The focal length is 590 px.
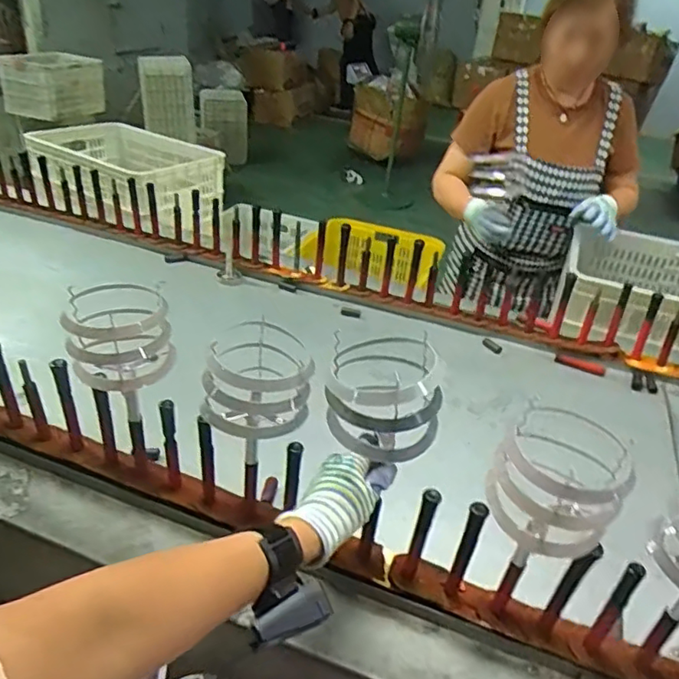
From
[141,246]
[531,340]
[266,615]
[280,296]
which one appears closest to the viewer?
[266,615]

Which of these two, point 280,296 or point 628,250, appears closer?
point 280,296

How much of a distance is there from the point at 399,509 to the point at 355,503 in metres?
0.488

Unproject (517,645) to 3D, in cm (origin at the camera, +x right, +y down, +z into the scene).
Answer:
(19.6, 33.7, 64.5)

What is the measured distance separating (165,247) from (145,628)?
1.215 meters

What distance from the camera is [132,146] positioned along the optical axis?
2.168 metres

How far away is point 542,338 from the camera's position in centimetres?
121.7

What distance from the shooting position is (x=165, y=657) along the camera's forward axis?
39.6cm

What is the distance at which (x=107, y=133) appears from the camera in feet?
7.066

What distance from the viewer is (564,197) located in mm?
1502

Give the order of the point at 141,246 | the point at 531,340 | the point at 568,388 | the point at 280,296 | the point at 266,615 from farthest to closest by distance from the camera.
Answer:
1. the point at 141,246
2. the point at 280,296
3. the point at 531,340
4. the point at 568,388
5. the point at 266,615

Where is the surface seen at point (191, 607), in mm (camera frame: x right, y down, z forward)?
(-104, 188, 412)

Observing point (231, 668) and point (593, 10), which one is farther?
point (593, 10)

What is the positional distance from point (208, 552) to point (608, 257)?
4.681 feet

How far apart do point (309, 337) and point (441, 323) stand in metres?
0.290

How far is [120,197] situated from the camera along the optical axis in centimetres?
177.5

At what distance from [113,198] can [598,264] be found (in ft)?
4.742

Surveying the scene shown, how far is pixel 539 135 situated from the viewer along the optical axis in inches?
59.82

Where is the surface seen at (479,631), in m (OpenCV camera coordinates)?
(0.157, 0.328, 0.656)

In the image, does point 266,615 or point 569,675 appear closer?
point 266,615

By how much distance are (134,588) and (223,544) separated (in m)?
0.097

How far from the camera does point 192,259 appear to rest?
1.476 m

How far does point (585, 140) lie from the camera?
5.137ft
